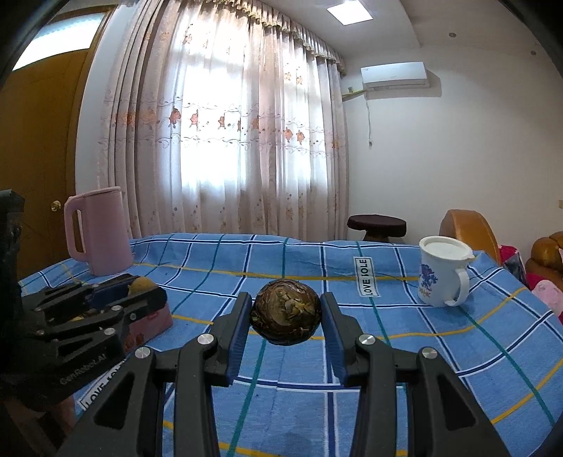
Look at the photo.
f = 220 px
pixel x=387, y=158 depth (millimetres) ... 2153
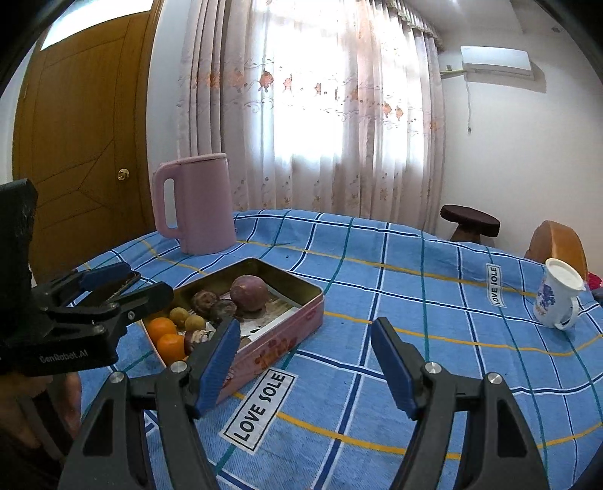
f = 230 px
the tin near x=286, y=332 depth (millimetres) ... 233
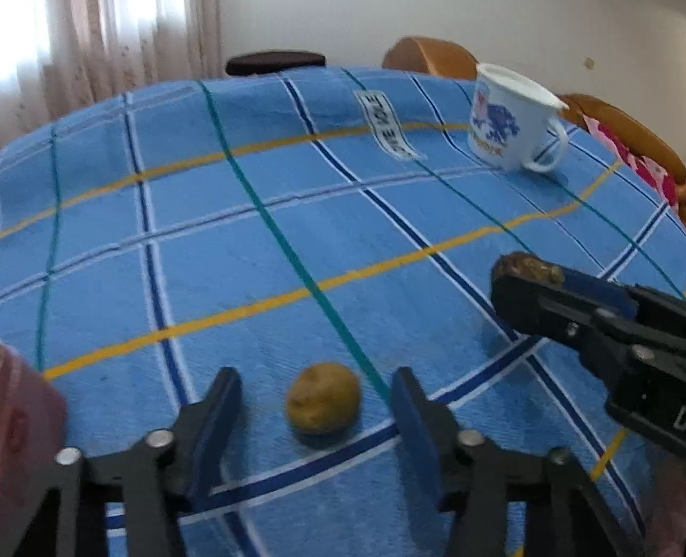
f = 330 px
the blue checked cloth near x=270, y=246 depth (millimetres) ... 184
